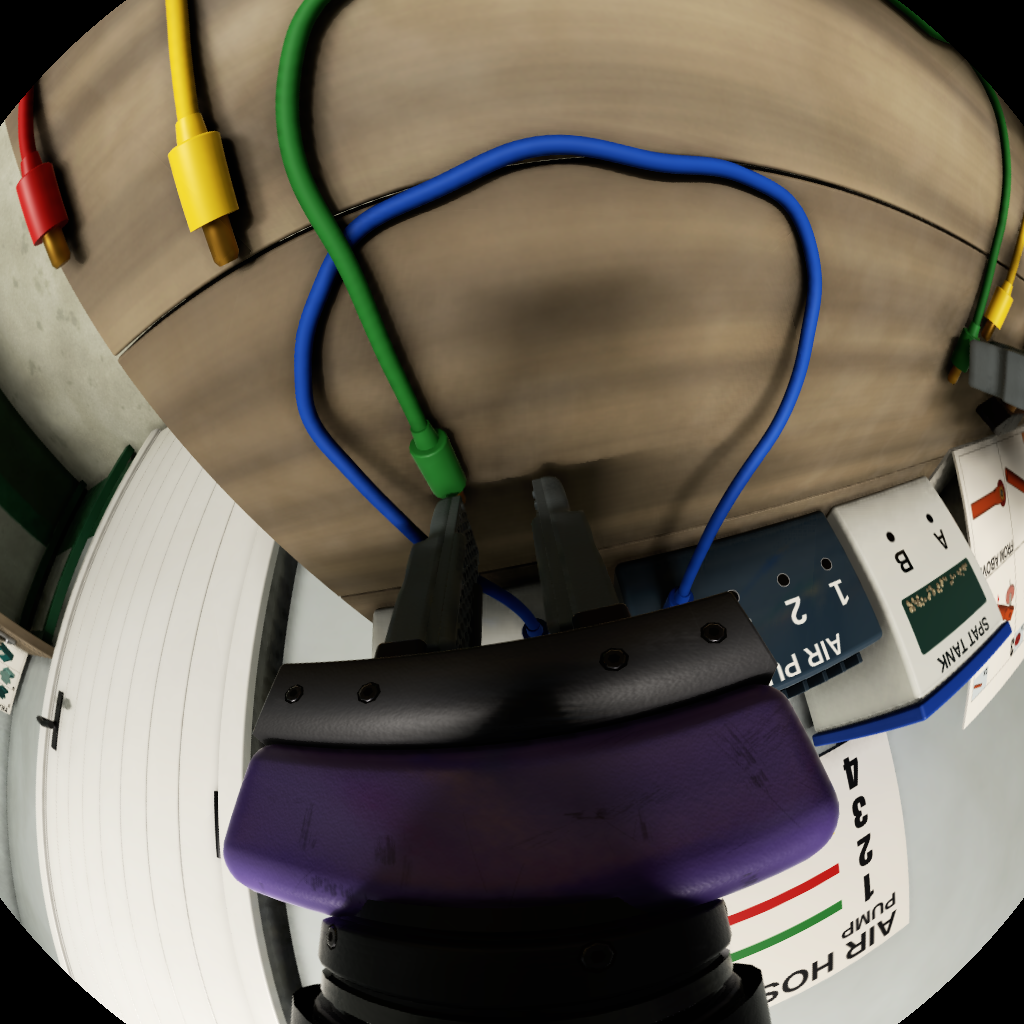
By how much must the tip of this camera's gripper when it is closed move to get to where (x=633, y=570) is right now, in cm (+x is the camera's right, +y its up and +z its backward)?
(8.1, -3.5, -8.5)

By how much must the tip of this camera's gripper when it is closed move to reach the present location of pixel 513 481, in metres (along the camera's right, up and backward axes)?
(0.004, 0.016, -0.019)

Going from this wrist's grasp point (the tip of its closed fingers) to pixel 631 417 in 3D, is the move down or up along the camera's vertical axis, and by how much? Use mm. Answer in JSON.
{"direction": "up", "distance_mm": 41}

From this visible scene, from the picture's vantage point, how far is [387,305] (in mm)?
102

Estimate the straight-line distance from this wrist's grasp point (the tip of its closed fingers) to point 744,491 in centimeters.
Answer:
15.1

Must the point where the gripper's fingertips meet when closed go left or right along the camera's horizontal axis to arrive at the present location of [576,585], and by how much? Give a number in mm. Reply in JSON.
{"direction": "right", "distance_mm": 18}

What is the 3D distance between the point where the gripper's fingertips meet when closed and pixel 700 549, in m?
0.091

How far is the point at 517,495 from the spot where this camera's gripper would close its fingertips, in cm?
2.9

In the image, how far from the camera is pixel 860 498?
0.229m

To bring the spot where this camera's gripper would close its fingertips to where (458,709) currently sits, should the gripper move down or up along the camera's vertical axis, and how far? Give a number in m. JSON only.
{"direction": "down", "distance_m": 0.029}

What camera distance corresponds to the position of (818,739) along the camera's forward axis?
0.244 metres

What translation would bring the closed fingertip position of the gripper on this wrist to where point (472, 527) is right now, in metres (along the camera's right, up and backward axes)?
(-0.017, -0.006, -0.042)

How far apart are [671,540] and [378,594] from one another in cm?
19.5

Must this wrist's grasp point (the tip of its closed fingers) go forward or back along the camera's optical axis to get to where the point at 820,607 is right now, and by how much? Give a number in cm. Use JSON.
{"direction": "forward", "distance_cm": 3.9}

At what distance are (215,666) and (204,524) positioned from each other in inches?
12.26

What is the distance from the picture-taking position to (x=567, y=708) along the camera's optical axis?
0.052 m

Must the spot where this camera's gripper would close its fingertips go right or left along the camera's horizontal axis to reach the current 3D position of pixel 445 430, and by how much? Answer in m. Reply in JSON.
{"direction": "left", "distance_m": 0.022}

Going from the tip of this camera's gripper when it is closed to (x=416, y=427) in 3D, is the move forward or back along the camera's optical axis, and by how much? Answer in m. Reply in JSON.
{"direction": "back", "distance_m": 0.027}

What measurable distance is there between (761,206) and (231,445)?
0.711 ft

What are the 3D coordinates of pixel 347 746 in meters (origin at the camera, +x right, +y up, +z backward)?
(-0.028, -0.040, -0.053)
